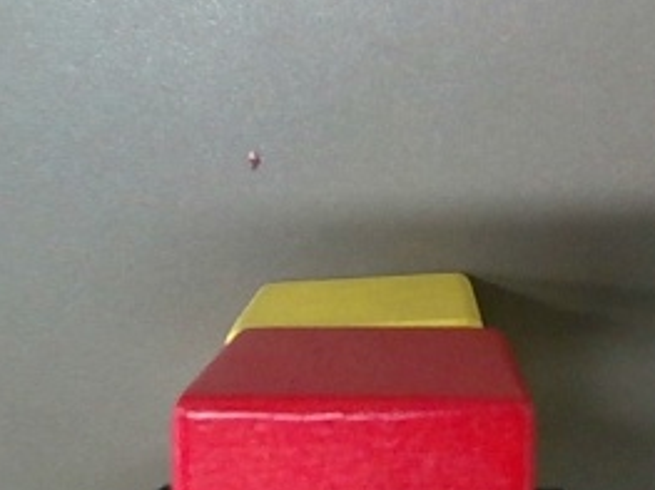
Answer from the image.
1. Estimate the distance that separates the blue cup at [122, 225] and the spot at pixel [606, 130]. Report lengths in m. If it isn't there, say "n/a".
n/a
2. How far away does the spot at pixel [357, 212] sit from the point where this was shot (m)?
0.225 metres
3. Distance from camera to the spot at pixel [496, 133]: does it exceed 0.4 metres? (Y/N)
N
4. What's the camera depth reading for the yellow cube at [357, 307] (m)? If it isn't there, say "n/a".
0.199 metres
